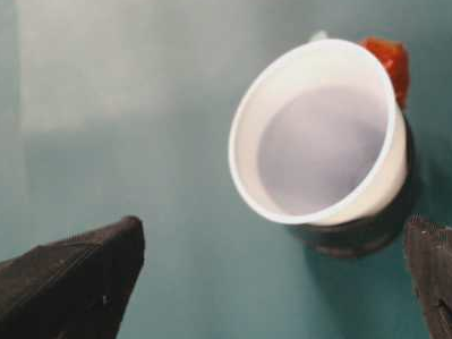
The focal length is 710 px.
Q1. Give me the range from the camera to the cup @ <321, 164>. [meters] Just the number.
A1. 0.358

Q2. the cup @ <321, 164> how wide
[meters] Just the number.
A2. 0.081

